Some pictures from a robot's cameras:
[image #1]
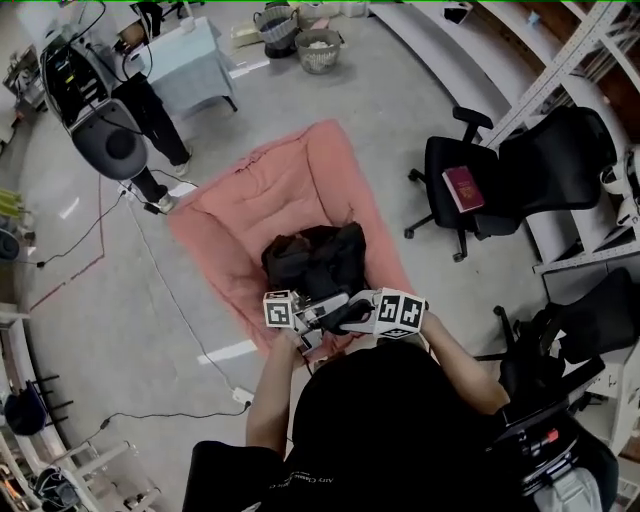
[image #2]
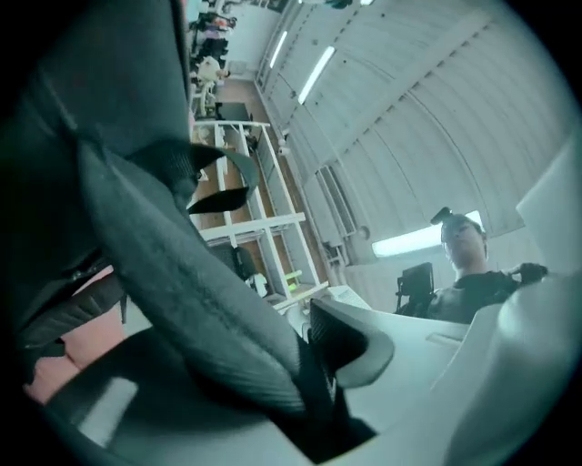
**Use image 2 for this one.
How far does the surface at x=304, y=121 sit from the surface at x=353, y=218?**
259 centimetres

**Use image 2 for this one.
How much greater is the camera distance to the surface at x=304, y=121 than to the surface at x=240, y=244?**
65 centimetres

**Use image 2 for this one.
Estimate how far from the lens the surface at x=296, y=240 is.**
200 centimetres

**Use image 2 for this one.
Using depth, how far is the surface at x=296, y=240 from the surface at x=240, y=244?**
88 centimetres

